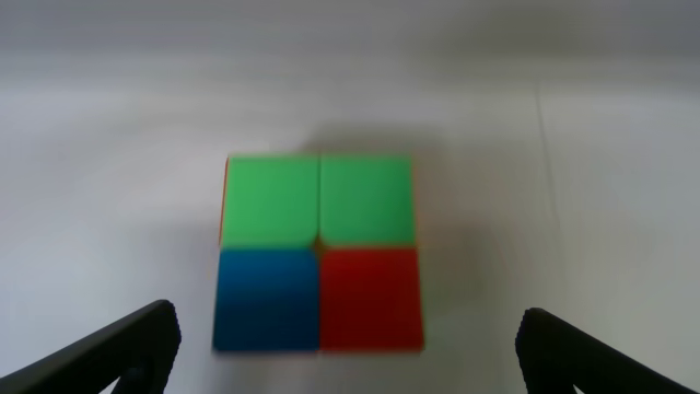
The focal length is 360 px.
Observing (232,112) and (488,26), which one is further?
(488,26)

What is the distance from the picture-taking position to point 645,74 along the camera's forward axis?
0.196 metres

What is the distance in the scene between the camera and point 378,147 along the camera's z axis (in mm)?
178

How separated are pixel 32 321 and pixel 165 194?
7.5 centimetres

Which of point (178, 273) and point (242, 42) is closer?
point (178, 273)

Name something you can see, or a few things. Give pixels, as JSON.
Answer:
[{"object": "colour cube", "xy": [318, 254]}]

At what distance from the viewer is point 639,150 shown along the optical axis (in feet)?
0.607

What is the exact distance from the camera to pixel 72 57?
181mm

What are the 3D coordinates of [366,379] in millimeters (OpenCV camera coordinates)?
(7, 77, 154)

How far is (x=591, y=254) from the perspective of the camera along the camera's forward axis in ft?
0.558

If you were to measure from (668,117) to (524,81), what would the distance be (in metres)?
0.081

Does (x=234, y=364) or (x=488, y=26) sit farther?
(x=488, y=26)

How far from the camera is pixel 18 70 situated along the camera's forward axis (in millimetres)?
179

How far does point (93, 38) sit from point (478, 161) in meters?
0.209

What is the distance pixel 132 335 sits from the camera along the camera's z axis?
7.9 cm

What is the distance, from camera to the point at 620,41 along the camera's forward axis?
201 mm

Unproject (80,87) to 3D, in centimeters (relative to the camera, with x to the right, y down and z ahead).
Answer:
(-13.6, -5.7, 17.8)

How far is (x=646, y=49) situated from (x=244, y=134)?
22.7 centimetres
